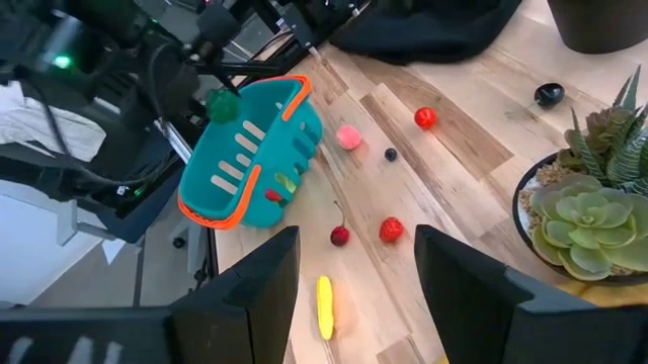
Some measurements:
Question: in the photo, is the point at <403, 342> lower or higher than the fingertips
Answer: lower

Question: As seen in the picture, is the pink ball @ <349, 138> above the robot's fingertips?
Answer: yes

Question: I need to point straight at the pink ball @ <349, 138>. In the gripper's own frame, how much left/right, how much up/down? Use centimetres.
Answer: right 1.5cm; down 4.4cm

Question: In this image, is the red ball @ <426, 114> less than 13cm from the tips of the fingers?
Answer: no

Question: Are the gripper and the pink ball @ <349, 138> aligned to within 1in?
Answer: no

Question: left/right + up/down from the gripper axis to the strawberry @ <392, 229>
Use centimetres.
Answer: right 5.4cm; down 11.2cm

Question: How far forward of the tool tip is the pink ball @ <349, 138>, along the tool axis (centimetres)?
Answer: about 34.3cm

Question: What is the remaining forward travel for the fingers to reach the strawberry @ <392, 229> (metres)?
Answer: about 0.212m

